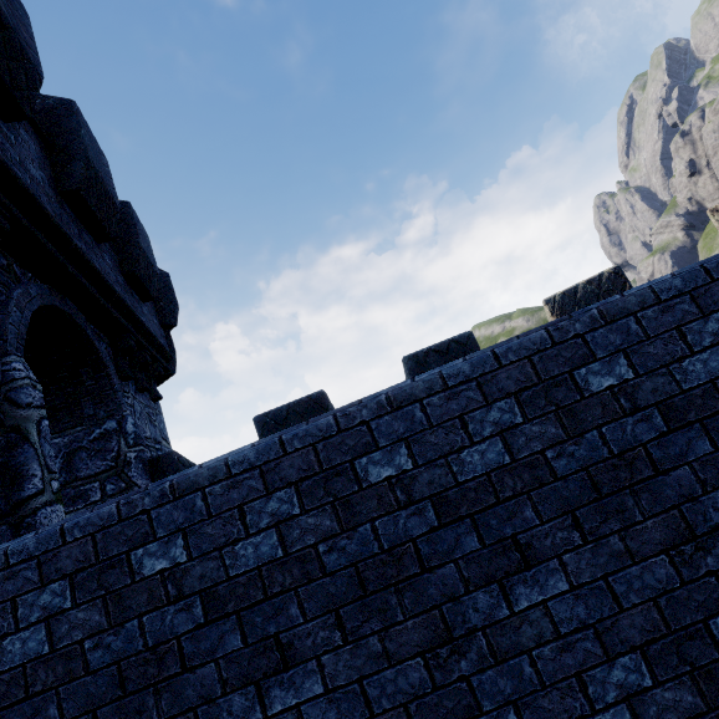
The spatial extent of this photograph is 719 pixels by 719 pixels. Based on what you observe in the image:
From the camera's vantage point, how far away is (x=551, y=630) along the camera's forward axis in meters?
2.30

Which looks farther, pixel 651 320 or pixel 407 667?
pixel 651 320

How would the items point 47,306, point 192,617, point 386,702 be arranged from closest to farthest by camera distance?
point 386,702 < point 192,617 < point 47,306

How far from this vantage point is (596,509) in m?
2.40

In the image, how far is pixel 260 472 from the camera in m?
2.59

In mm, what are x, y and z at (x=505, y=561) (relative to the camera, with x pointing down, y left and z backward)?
(1181, -858, -2384)

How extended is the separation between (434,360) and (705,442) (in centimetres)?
472

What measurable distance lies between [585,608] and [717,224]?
6448 mm

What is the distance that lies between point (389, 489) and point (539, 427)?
1014 millimetres

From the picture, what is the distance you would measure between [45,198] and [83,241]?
3.73 feet

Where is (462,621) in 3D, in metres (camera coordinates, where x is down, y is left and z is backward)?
(1.49, -0.59, -2.34)

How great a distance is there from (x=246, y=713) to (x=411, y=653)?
99cm

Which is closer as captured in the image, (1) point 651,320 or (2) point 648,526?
(2) point 648,526

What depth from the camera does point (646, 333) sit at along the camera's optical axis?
8.46ft

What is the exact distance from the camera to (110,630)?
2473 mm

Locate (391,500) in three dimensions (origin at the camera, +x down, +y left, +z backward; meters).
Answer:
(0.87, -0.20, -2.50)

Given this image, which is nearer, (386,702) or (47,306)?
(386,702)

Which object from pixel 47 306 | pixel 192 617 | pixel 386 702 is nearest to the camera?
pixel 386 702

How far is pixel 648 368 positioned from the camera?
8.32 ft

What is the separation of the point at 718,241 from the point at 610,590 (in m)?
103

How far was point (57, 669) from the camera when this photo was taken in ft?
8.05

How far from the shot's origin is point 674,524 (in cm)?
235

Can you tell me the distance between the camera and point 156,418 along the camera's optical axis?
9349 millimetres
